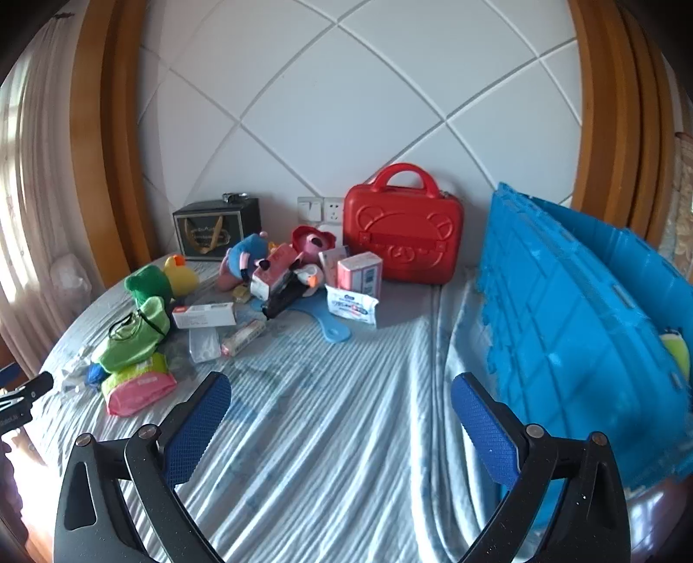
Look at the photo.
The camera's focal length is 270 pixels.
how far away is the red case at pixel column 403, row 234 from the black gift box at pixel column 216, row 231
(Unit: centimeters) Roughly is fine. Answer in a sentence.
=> The vector from the black gift box at pixel column 216, row 231 to the red case at pixel column 403, row 234 has a length of 53 cm.
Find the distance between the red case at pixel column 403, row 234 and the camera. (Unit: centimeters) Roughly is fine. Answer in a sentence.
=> Seen from the camera, the red case at pixel column 403, row 234 lies at a depth of 60 cm.
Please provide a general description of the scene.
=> A surface covered with a wrinkled, striped cloth stands before a white wall with a diagonal line pattern. Soft toys, small boxes and packets are gathered toward the back and left, near a carrying case, while a large crate occupies the right side. Dark gripper jaws with blue pads extend into view from the bottom.
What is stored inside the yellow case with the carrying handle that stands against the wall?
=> The case is red, and it is closed.
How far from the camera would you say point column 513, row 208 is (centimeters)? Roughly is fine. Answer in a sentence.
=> The distance between the lens and point column 513, row 208 is 34 cm.
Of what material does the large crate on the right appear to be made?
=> The large crate appears to be made of plastic.
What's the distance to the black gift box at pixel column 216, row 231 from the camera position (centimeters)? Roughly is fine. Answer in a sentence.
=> In camera coordinates, the black gift box at pixel column 216, row 231 has a depth of 72 cm.
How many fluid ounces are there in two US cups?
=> There are 16 US fluid ounces in two US cups.
